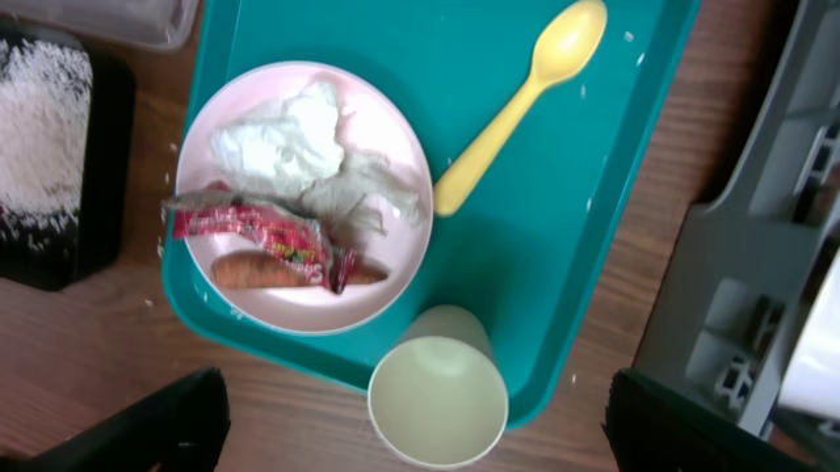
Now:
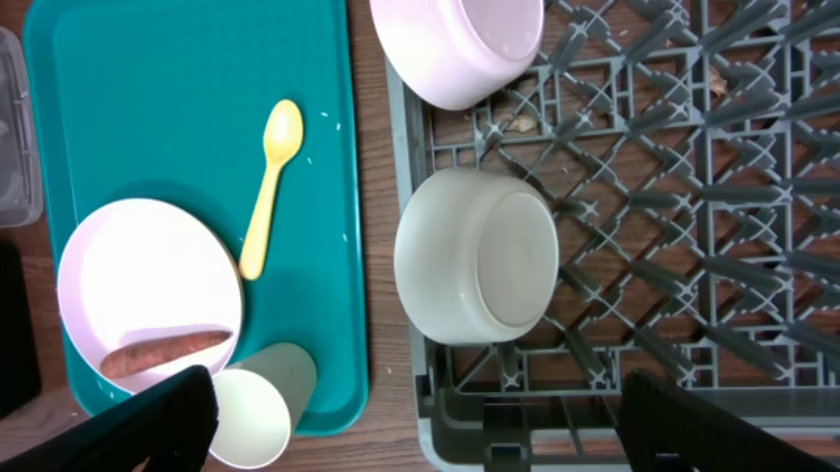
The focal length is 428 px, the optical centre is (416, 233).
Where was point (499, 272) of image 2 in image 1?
out of view
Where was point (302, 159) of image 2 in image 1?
[574, 85]
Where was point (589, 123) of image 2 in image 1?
out of view
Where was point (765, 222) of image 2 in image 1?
out of view
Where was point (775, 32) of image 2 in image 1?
out of view
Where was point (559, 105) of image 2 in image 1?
out of view
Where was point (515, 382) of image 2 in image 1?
hidden
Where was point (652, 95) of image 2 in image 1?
out of view
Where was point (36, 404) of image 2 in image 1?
[104, 277]
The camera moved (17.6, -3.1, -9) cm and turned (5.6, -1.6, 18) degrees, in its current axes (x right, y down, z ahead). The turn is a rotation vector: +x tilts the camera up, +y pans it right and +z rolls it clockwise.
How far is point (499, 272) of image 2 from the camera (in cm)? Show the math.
Match in image 1: out of view, so can't triangulate
Depth: about 23.8 cm
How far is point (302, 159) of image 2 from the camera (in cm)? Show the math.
Match in image 1: (574, 85)
Lens distortion: small
Corrected for the turn = (574, 85) rotated by (-5.6, 1.6, -18) degrees = (536, 87)
Shift in x = 536 - 302 = 234 px
Pixels from centre = 536 - 416 = 120 px
Depth = (focal length * move right - pixels from centre * move ahead) / shift = (428 * 17.6 - 120 * (-9)) / 234 = (7532.8 - (-1080)) / 234 = 8612.8 / 234 = 36.8 cm
